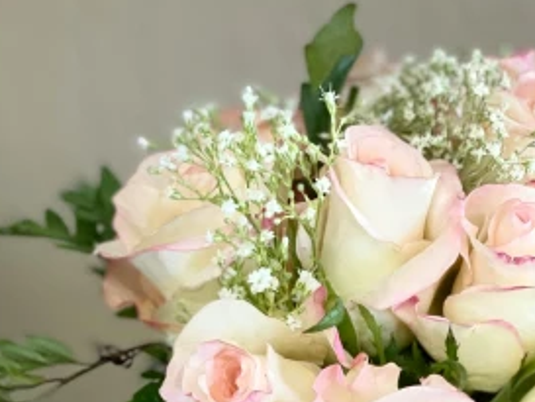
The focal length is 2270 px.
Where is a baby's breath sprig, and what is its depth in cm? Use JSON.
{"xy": [257, 199], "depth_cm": 71.7}
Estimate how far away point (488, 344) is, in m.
0.72
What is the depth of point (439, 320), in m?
0.71
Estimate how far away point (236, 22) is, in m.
1.06
